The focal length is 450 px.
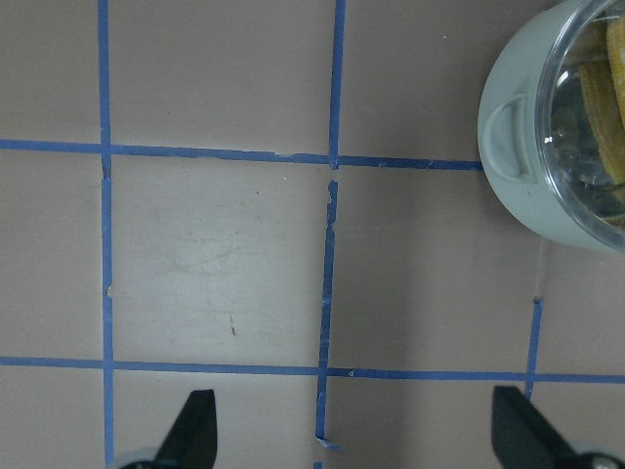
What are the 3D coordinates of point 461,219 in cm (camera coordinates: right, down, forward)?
(15.8, -1.6, 49.4)

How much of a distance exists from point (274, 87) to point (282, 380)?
32.2 centimetres

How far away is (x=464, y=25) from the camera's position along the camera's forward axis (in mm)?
465

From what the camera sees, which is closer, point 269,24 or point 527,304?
point 269,24

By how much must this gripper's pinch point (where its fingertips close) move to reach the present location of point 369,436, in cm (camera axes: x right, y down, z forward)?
(5.0, 17.8, 36.8)

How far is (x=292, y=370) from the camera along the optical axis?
0.51 m

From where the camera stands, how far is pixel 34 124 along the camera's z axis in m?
0.47

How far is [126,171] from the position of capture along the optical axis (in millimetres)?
476

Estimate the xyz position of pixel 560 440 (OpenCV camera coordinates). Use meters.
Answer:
(0.061, 0.052, 0.113)

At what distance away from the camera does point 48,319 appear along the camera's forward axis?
19.55 inches

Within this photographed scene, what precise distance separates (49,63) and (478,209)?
47.3cm

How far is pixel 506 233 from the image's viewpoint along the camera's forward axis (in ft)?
1.63

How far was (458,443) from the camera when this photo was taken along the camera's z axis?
533mm

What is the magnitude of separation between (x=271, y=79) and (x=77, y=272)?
0.29 meters

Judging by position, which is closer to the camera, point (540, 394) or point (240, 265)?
point (240, 265)

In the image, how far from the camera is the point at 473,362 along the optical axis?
51.9 cm

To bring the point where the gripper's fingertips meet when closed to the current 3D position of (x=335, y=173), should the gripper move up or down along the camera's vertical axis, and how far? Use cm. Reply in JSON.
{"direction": "up", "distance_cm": 12.3}

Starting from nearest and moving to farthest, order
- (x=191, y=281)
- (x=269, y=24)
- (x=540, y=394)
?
1. (x=269, y=24)
2. (x=191, y=281)
3. (x=540, y=394)

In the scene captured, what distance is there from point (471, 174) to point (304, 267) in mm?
207

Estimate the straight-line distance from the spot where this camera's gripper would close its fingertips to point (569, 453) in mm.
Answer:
71

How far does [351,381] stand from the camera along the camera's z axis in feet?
1.70

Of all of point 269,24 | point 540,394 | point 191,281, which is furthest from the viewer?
point 540,394

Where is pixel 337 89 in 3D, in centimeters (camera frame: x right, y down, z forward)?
(2.1, -15.0, 47.1)

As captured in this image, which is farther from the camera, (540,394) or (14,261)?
(540,394)

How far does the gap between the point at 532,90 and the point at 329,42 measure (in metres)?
0.21

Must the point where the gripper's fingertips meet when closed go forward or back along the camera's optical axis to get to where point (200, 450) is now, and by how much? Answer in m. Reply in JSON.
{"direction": "back", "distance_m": 0.033}

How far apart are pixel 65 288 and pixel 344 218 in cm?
31.3
